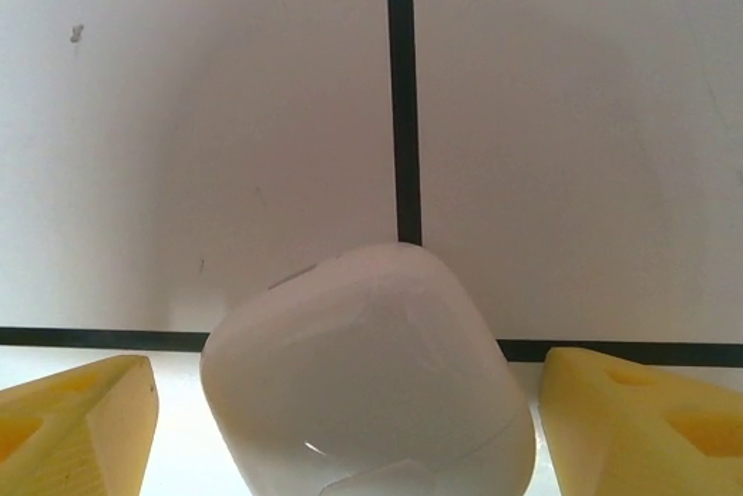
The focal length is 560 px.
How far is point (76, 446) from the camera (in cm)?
6.8
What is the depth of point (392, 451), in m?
0.082
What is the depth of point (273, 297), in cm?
9.5
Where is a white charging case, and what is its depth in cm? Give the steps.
Position in the image: (359, 385)
Opposite edges: (241, 470), (496, 346)
Apparent span = √((496 − 241)² + (470 − 346)²) = 284 px
Physical span ≈ 4.4 cm
Depth = focal length × physical span ÷ apparent span = 560 × 4.4 ÷ 284 = 8.7 cm
